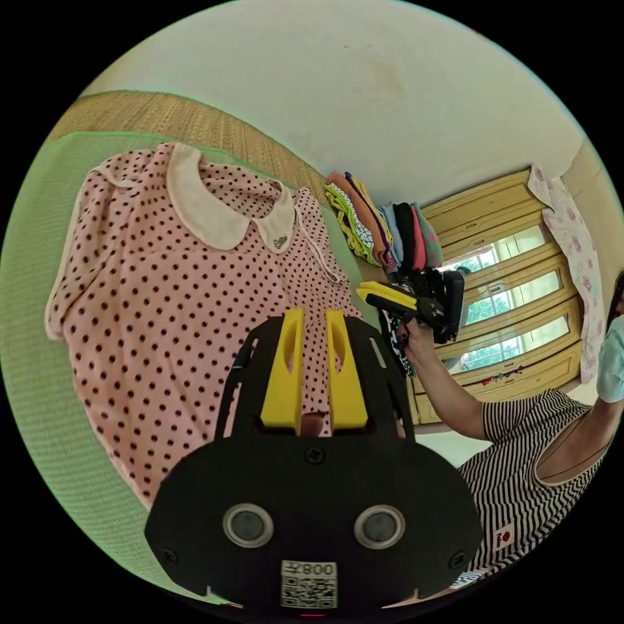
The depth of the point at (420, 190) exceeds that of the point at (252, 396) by 90 cm.
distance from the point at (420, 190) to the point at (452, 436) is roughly 198 cm
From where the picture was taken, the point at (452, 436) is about 111 cm away.
